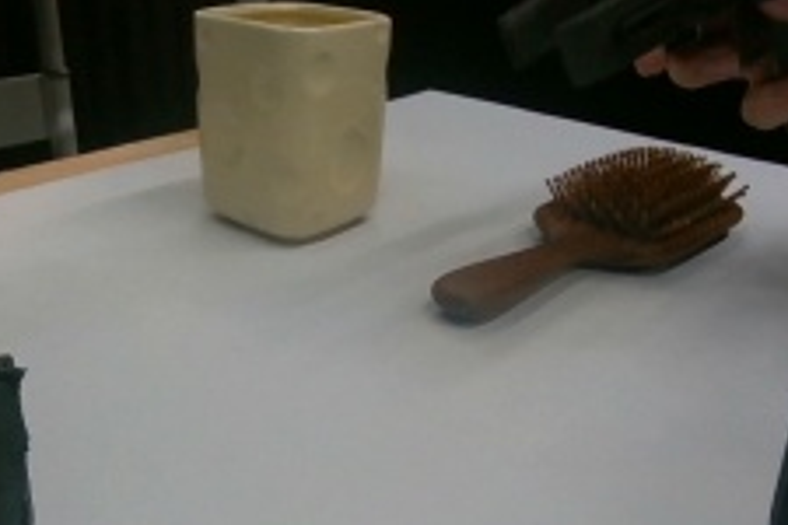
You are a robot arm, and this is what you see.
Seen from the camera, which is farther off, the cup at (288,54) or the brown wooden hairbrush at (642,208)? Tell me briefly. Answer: The brown wooden hairbrush is further away.
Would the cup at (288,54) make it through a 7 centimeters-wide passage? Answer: No.
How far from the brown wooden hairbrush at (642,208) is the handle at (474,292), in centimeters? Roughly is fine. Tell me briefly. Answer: Around 14 centimeters.
